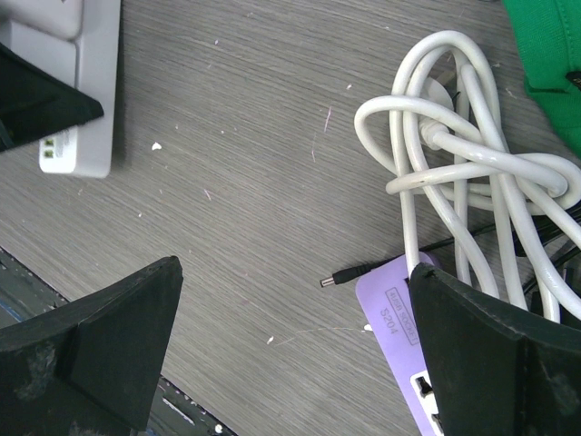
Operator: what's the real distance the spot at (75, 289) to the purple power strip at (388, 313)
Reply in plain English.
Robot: 32.6 cm
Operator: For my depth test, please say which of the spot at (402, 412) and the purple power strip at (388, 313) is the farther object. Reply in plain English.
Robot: The spot at (402, 412) sits farther back.
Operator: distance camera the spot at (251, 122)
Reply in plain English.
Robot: Roughly 29.2 cm from the viewpoint.
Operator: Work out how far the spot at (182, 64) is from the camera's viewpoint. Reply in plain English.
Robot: 31.4 cm or so.
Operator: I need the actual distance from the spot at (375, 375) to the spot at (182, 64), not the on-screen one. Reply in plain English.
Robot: That's roughly 27.6 cm.
